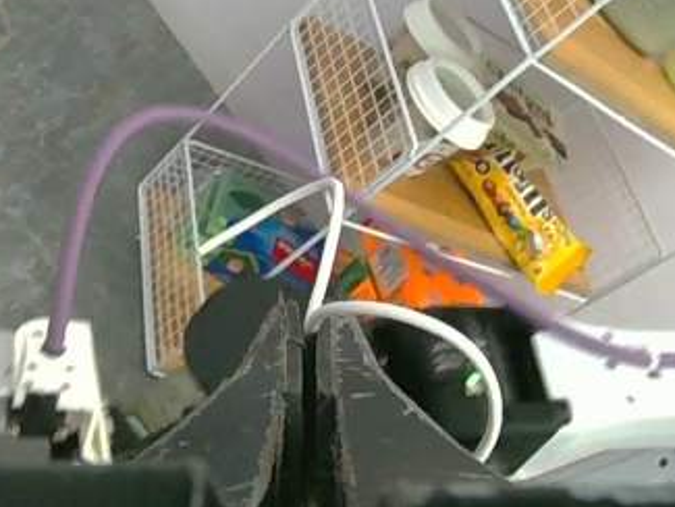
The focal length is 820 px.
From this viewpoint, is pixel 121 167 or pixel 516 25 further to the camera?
pixel 121 167

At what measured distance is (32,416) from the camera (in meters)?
0.334

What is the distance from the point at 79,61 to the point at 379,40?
36.3 centimetres

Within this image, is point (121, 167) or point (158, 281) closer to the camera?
point (158, 281)

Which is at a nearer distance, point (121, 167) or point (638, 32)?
point (638, 32)

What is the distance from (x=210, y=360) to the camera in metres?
0.320

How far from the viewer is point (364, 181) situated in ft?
1.826

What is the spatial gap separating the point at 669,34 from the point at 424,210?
8.41 inches

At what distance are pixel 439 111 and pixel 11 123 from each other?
15.55 inches

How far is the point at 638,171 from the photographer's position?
0.731 meters

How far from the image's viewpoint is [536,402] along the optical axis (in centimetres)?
37.0

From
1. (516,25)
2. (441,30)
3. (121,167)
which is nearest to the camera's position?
(516,25)

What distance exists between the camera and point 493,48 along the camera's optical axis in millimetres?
711

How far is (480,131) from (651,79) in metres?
0.134

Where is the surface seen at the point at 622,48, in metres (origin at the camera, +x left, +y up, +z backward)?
(-0.199, 0.144, -0.567)

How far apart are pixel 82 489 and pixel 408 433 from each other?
0.058 m

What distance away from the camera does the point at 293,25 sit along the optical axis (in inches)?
24.80

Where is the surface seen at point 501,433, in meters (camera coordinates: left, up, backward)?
(-0.071, -0.078, -0.360)

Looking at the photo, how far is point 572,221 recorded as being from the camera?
0.748m

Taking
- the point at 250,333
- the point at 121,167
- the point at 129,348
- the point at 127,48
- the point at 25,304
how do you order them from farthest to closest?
the point at 127,48 → the point at 121,167 → the point at 129,348 → the point at 25,304 → the point at 250,333

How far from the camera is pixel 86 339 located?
0.369 m

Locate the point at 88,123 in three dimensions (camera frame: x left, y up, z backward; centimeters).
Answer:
(23.9, 12.5, -77.0)

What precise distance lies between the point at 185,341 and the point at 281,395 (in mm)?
232
